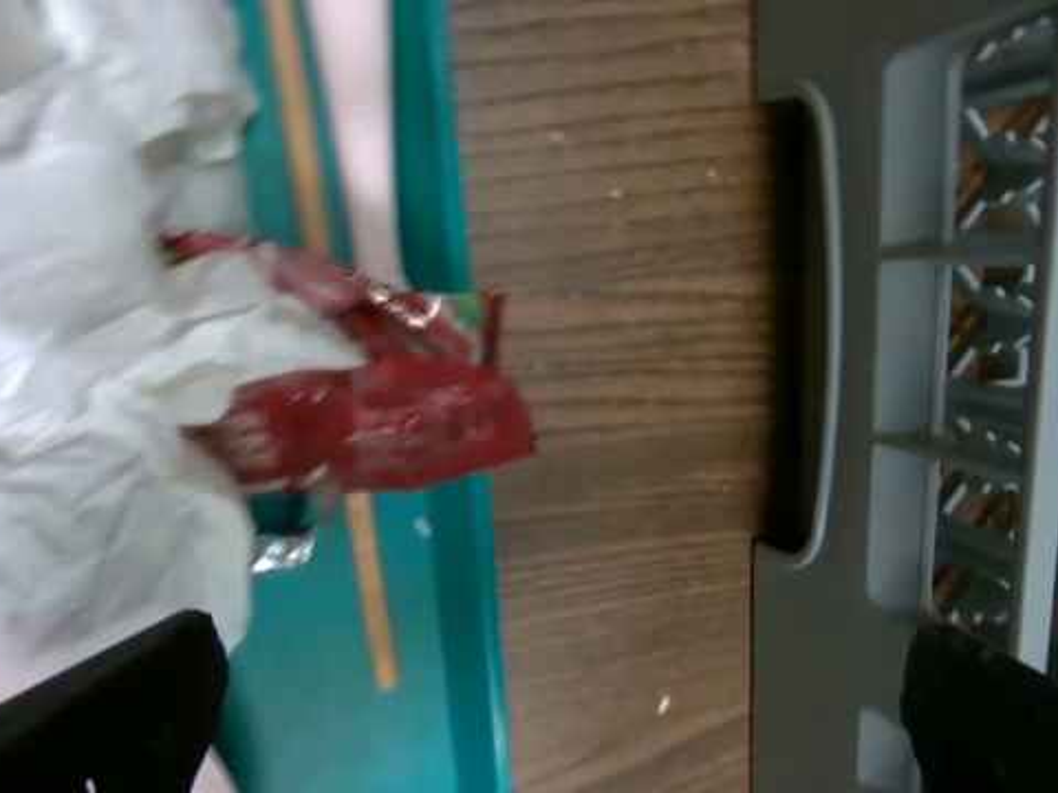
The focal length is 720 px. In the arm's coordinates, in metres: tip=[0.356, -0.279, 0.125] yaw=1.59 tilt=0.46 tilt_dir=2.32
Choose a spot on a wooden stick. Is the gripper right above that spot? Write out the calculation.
Wooden stick: pixel (296, 117)
Going straight down, the gripper lands at: (442, 485)
Offset right in the image: about -0.029 m
Offset up in the image: about 0.091 m
Image right, in the arm's axes = (cos(yaw), sin(yaw)) = (cos(1.59), sin(1.59)) = (-0.019, 1.000)
Image up, in the arm's axes = (-sin(yaw), cos(yaw)) = (-1.000, -0.019)
Move = offset right * image right + offset up * image up = -0.029 * (-0.019, 1.000) + 0.091 * (-1.000, -0.019) = (-0.090, -0.031) m
Goal = tip + move = (0.356, -0.279) + (-0.090, -0.031) = (0.266, -0.310) m
Length of the move = sqrt((-0.090)^2 + (-0.031)^2) = 0.095 m
Lined up (within 0.02 m)? 0.095 >= 0.02, so no
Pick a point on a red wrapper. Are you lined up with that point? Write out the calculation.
Red wrapper: pixel (395, 426)
Going straight down, the gripper lands at: (442, 485)
Offset right in the image: about -0.011 m
Offset up in the image: about 0.014 m
Image right, in the arm's axes = (cos(yaw), sin(yaw)) = (cos(1.59), sin(1.59)) = (-0.019, 1.000)
Image up, in the arm's axes = (-sin(yaw), cos(yaw)) = (-1.000, -0.019)
Move = offset right * image right + offset up * image up = -0.011 * (-0.019, 1.000) + 0.014 * (-1.000, -0.019) = (-0.014, -0.011) m
Goal = tip + move = (0.356, -0.279) + (-0.014, -0.011) = (0.342, -0.290) m
Length of the move = sqrt((-0.014)^2 + (-0.011)^2) = 0.018 m
Lined up (within 0.02 m)? 0.018 < 0.02, so yes
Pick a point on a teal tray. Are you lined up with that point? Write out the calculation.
Teal tray: pixel (322, 734)
Going straight down, the gripper lands at: (442, 485)
Offset right in the image: about -0.031 m
Offset up in the image: about -0.088 m
Image right, in the arm's axes = (cos(yaw), sin(yaw)) = (cos(1.59), sin(1.59)) = (-0.019, 1.000)
Image up, in the arm's axes = (-sin(yaw), cos(yaw)) = (-1.000, -0.019)
Move = offset right * image right + offset up * image up = -0.031 * (-0.019, 1.000) + (-0.088) * (-1.000, -0.019) = (0.089, -0.029) m
Goal = tip + move = (0.356, -0.279) + (0.089, -0.029) = (0.445, -0.308) m
Length of the move = sqrt(0.089^2 + (-0.029)^2) = 0.094 m
Lined up (within 0.02 m)? 0.094 >= 0.02, so no
